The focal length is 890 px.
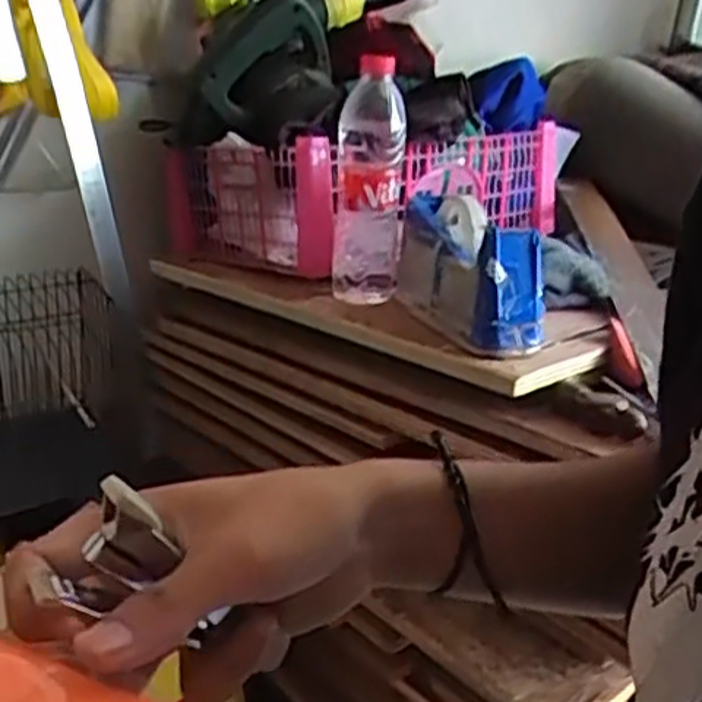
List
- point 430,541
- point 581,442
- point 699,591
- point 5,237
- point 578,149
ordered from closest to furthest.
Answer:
point 699,591
point 430,541
point 581,442
point 5,237
point 578,149

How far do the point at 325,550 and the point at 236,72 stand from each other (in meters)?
0.682

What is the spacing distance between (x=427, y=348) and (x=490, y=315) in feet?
0.202

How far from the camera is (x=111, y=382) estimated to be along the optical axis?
36.05 inches

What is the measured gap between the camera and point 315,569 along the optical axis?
0.308 meters

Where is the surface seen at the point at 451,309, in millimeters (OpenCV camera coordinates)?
(85, -35, 758)

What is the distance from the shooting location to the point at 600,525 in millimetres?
392

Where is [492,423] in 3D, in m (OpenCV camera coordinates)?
(0.117, 0.060, 0.737)

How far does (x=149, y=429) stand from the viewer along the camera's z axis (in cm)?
101.9

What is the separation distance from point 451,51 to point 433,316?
0.524 m

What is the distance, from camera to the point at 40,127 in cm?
86.2

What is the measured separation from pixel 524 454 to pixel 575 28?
94.4 centimetres

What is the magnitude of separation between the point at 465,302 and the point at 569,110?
0.546 m

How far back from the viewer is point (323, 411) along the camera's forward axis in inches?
34.54

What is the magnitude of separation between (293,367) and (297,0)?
366 millimetres

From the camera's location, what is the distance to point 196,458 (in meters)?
1.057

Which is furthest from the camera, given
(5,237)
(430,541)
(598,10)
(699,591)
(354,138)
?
(598,10)

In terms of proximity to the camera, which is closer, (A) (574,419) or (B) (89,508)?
(A) (574,419)

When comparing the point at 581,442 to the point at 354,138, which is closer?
the point at 581,442

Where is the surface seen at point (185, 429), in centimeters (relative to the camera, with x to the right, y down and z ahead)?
(-19.8, 9.3, 105.2)

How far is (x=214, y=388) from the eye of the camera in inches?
40.25

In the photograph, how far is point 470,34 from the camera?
1.198m

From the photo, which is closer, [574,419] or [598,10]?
[574,419]
